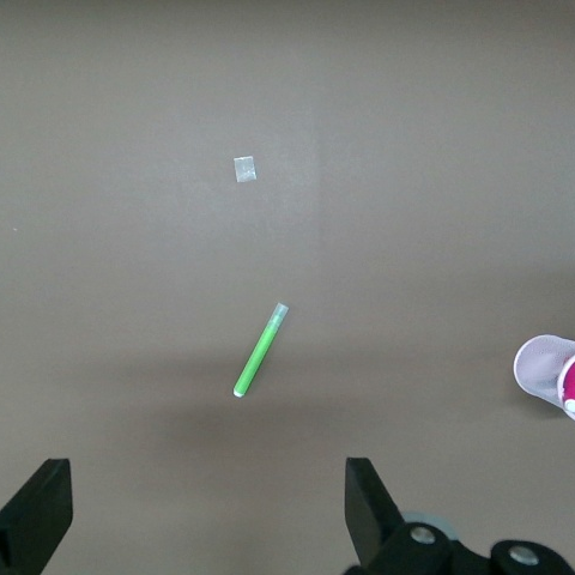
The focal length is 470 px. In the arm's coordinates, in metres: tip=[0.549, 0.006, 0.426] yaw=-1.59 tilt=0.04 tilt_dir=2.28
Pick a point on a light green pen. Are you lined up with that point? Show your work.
Light green pen: pixel (262, 346)
Where the gripper would land: (240, 302)
Gap right in the image ≈ 0.027 m
Gap up in the image ≈ -0.055 m
Image right, in the arm's axes = (cos(yaw), sin(yaw)) = (cos(-1.59), sin(-1.59)) = (-0.019, -1.000)
Image up, in the arm's axes = (-sin(yaw), cos(yaw)) = (1.000, -0.019)
Move = gap right × image right + gap up × image up = 0.027 × (-0.019, -1.000) + (-0.055) × (1.000, -0.019) = (-0.056, -0.026) m
New position = tip + move = (0.549, 0.006) + (-0.056, -0.026) = (0.493, -0.020) m
Length of the move = √((-0.056)² + (-0.026)²) = 0.062 m
Lined up (within 0.02 m)? 0.062 ≥ 0.02, so no
